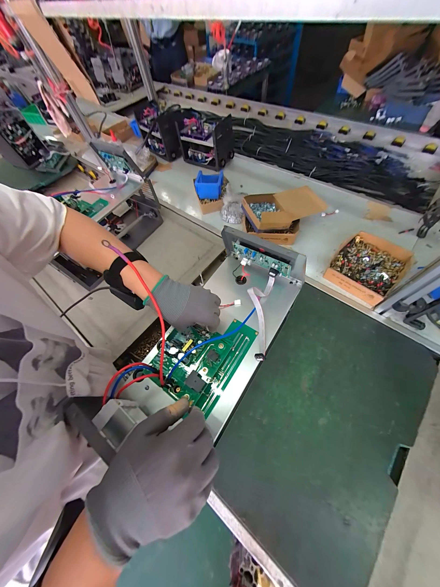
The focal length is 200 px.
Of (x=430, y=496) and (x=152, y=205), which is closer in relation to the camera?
(x=430, y=496)

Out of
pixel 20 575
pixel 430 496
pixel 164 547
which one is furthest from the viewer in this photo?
pixel 164 547

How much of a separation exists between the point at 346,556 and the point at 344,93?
2243 millimetres

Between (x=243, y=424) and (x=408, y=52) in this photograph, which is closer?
(x=243, y=424)

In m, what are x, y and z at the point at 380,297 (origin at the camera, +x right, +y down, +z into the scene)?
(0.464, 0.013, 0.576)

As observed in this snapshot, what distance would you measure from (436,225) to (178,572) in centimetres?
193.8

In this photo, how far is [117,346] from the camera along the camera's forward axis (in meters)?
0.642

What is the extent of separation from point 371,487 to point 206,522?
1071 mm

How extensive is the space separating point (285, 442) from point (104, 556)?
1.379ft

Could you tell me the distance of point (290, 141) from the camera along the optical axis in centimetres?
118.5

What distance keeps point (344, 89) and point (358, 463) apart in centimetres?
206.5

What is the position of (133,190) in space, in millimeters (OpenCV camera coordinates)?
(-333, -397, 764)

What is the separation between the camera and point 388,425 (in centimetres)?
47.2

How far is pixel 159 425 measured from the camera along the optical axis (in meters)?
0.232

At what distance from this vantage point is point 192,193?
100.9 centimetres

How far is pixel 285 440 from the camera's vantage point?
0.476m

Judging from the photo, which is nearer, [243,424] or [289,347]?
[243,424]

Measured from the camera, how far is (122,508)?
17.7cm

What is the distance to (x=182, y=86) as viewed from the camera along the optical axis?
5.314 ft

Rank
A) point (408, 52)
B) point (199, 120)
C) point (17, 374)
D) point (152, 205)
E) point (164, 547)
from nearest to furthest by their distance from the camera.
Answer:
point (17, 374), point (152, 205), point (199, 120), point (164, 547), point (408, 52)

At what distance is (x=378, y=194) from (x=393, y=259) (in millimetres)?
533

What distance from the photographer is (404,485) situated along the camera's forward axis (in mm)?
421

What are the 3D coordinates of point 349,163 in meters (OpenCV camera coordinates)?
(0.695, -0.698, 1.071)
